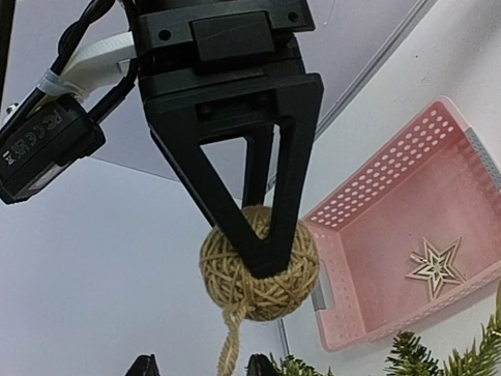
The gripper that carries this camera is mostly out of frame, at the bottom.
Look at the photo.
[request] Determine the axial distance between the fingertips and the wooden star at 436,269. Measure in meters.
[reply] I'd say 0.233m.
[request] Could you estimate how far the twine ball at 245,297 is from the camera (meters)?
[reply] About 0.143m from the camera.
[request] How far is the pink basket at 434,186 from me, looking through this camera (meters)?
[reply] 0.406m.
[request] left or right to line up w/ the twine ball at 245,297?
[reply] Confirmed: right.
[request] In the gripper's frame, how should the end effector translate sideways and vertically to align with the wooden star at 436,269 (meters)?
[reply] It's 0.292m to the right and 0.164m down in the gripper's frame.
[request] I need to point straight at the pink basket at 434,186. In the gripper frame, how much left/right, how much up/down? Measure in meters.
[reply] Shift 0.307m to the right and 0.084m down.
